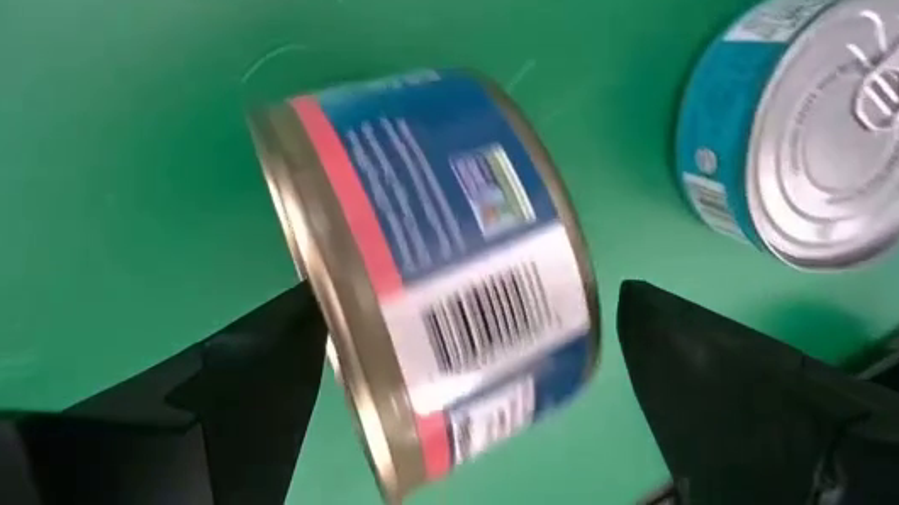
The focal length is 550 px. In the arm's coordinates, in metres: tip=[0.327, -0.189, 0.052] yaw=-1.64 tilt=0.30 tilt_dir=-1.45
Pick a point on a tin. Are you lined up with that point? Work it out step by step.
Tin: pixel (438, 248)
Going straight down, the gripper lands at: (458, 300)
Offset right in the image ≈ -0.011 m
Offset up in the image ≈ 0.018 m
Image right, in the arm's axes = (cos(yaw), sin(yaw)) = (cos(-1.64), sin(-1.64)) = (-0.069, -0.998)
Image up, in the arm's axes = (-sin(yaw), cos(yaw)) = (0.998, -0.069)
Move = offset right × image right + offset up × image up = -0.011 × (-0.069, -0.998) + 0.018 × (0.998, -0.069) = (0.019, 0.010) m
Goal = tip + move = (0.327, -0.189) + (0.019, 0.010) = (0.346, -0.179) m
Distance to move = √(0.019² + 0.010²) = 0.021 m
Lined up (within 0.02 m)? 0.021 ≥ 0.02, so no
